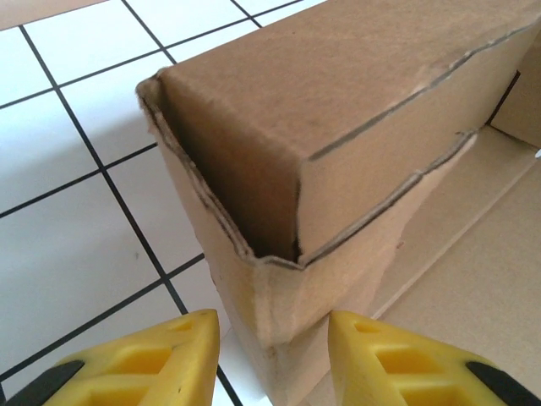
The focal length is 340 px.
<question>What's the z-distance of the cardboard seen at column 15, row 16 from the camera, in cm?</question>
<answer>roughly 31.5 centimeters</answer>
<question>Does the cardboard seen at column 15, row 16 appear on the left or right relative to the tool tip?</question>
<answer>left</answer>
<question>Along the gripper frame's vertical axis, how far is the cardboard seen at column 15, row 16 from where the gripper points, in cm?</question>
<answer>9.2 centimeters up</answer>
